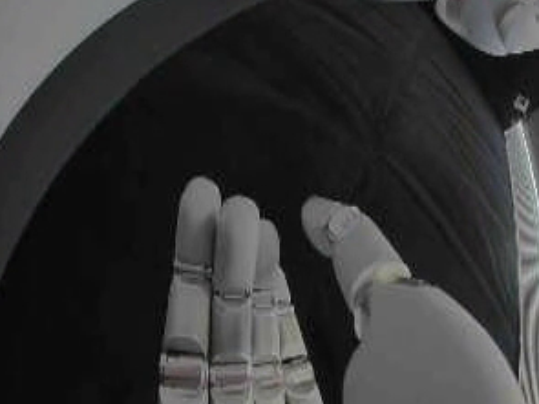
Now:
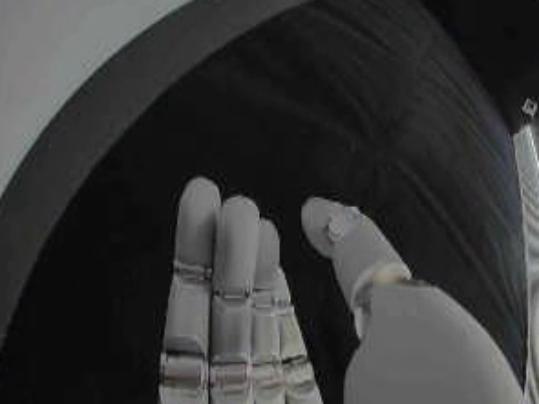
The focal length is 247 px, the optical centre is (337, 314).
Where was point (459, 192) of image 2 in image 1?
[451, 189]
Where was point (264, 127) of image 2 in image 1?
[250, 121]
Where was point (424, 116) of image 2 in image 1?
[416, 111]
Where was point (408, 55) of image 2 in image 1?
[400, 51]
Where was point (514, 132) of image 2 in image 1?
[506, 128]
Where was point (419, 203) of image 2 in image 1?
[411, 200]
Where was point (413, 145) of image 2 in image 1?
[405, 141]
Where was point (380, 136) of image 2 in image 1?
[371, 131]
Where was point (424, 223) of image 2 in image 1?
[416, 221]
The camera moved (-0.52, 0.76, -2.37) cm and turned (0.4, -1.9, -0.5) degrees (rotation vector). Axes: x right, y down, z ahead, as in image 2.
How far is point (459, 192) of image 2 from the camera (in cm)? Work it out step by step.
Same point in image 1: (451, 189)
Lens distortion: too large to triangulate
Depth ≈ 114.7 cm
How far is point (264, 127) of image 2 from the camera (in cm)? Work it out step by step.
Same point in image 1: (250, 121)
Lens distortion: too large to triangulate
Depth ≈ 58.6 cm
